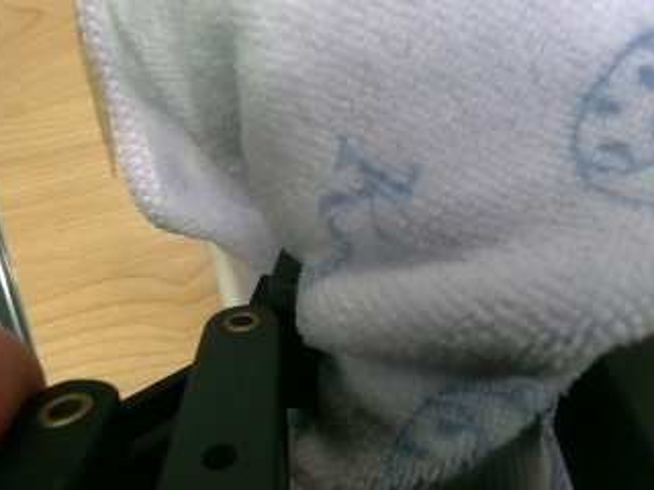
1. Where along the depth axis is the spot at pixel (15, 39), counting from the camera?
About 9.8 in
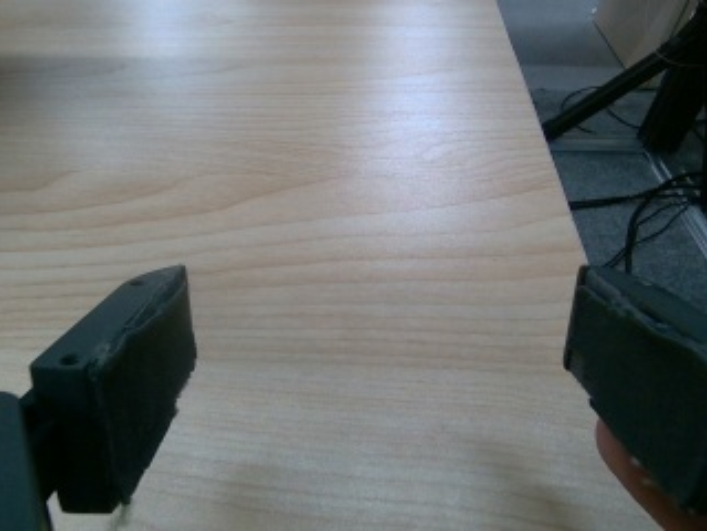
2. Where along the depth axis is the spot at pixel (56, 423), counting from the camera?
About 2.5 in
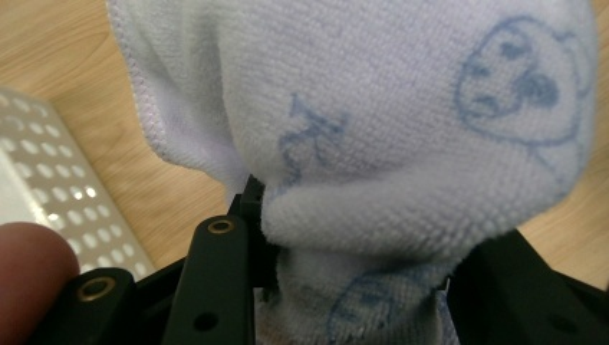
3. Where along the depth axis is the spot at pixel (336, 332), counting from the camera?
About 2.7 in
